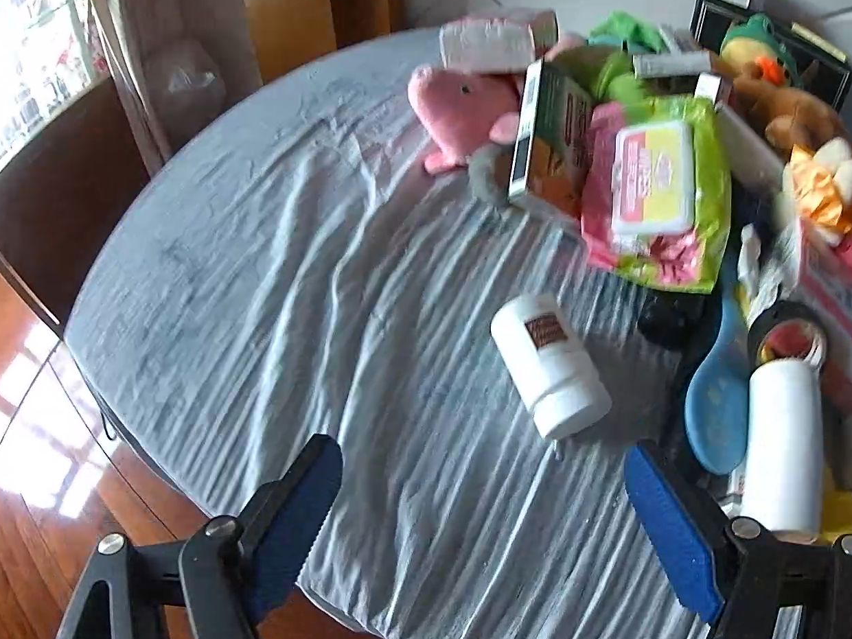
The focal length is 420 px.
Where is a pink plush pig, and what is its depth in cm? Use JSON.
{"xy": [461, 112], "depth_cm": 32.3}
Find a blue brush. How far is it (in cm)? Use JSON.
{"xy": [715, 407], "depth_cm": 19.6}
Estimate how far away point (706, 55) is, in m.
0.257
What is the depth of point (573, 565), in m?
0.191
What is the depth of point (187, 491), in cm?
20.2
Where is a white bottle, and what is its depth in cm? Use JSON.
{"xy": [550, 376], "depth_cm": 21.4}
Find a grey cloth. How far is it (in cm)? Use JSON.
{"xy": [316, 304], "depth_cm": 28.3}
